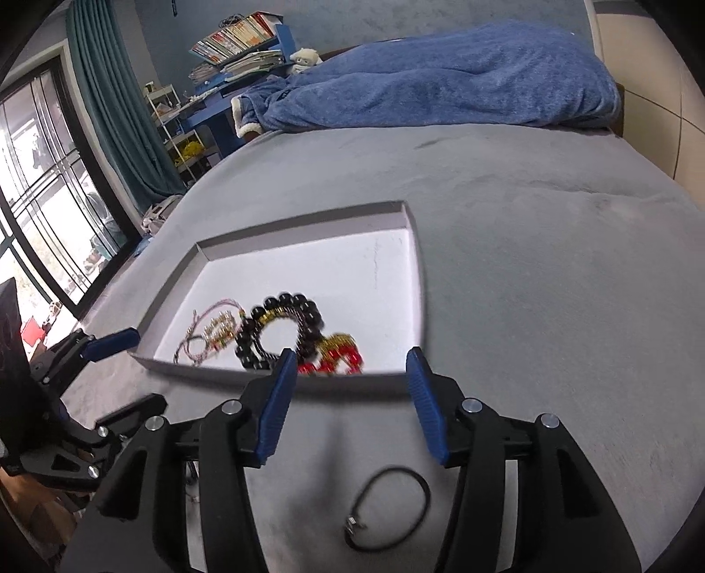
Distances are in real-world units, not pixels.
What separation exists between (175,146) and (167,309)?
2101 mm

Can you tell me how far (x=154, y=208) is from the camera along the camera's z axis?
4.783 feet

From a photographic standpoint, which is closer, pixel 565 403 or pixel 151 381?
pixel 565 403

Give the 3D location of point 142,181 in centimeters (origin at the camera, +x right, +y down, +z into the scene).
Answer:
(-147.6, -76.3, 140.5)

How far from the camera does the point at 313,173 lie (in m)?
0.51

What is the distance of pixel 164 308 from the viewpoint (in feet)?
0.91

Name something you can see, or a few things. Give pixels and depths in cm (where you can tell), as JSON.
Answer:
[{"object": "window", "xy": [40, 199]}, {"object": "black cord bracelet", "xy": [388, 507]}, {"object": "blue blanket", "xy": [441, 79], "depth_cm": 62.1}, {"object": "shallow white tray", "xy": [414, 265]}, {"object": "black bead bracelet", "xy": [282, 326]}]

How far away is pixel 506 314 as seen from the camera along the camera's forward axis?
187 millimetres

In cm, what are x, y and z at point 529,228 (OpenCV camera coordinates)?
(20.1, -6.6, 24.8)

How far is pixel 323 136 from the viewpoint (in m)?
0.75

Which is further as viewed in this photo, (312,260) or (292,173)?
(292,173)

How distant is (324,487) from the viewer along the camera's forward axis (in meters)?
0.13

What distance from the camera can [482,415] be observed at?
0.07 m

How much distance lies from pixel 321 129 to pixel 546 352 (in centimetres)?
94.8

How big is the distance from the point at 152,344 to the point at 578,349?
417 mm

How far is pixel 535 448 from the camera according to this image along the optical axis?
5.5 centimetres

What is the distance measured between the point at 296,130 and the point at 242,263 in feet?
2.52

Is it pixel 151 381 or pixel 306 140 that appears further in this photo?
pixel 306 140
